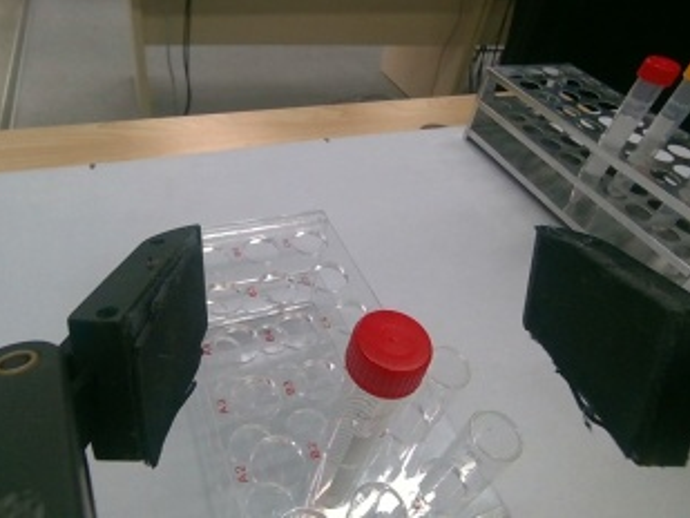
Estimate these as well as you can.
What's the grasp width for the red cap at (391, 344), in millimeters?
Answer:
20 millimeters
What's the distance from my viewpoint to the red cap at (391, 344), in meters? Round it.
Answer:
0.12 meters
